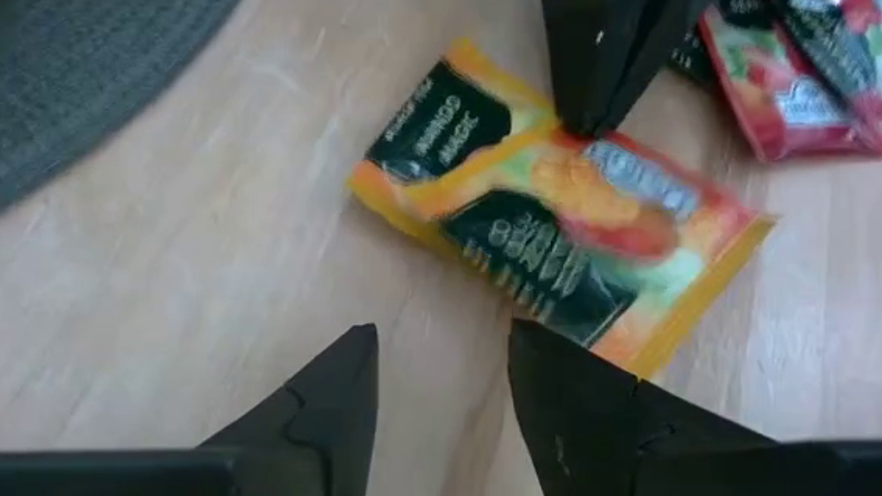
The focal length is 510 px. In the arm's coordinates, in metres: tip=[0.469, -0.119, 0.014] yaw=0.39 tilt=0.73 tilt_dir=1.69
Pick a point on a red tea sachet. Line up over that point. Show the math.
Red tea sachet: pixel (795, 122)
Where the gripper would land: (420, 346)
Error right in the picture ≈ 0.120 m
Error up in the picture ≈ 0.072 m
Picture right, in the arm's axes = (cos(yaw), sin(yaw)) = (cos(0.39), sin(0.39)) = (0.925, 0.380)
Picture up, in the arm's axes = (-sin(yaw), cos(yaw)) = (-0.380, 0.925)
Move = error right * picture right + error up * picture up = 0.120 * (0.925, 0.380) + 0.072 * (-0.380, 0.925) = (0.084, 0.112) m
Goal = tip + move = (0.469, -0.119) + (0.084, 0.112) = (0.553, -0.007) m
Length of the move = sqrt(0.084^2 + 0.112^2) = 0.140 m
Lined up to begin with (within 0.02 m)? 0.140 >= 0.02, so no
